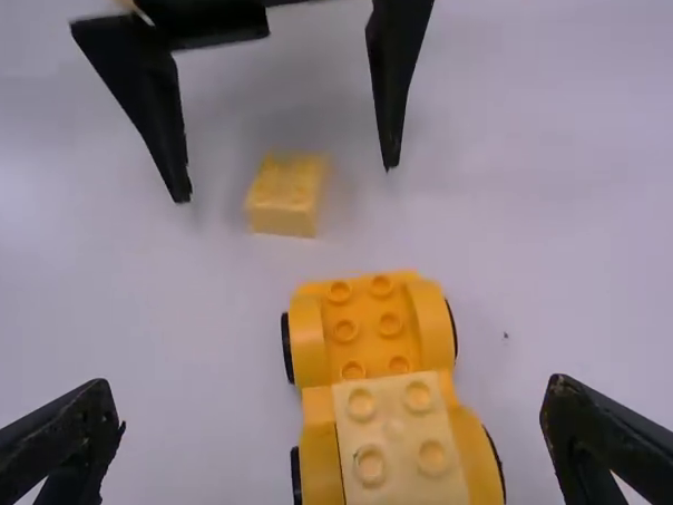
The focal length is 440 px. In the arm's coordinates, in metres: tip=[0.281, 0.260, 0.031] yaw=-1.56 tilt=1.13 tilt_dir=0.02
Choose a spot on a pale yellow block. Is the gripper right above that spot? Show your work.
Pale yellow block: pixel (402, 455)
Spot straight below the gripper: (333, 438)
Offset right in the picture ≈ 0.019 m
Offset up in the picture ≈ -0.004 m
Picture right, in the arm's axes = (cos(yaw), sin(yaw)) = (cos(-1.56), sin(-1.56)) = (0.011, -1.000)
Picture up, in the arm's axes = (-sin(yaw), cos(yaw)) = (1.000, 0.011)
Move = offset right * picture right + offset up * picture up = 0.019 * (0.011, -1.000) + (-0.004) * (1.000, 0.011) = (-0.004, -0.019) m
New position = tip + move = (0.281, 0.260) + (-0.004, -0.019) = (0.277, 0.241) m
Distance to move = sqrt((-0.004)^2 + (-0.019)^2) = 0.019 m
Lined up (within 0.02 m)? 0.019 < 0.02, so yes
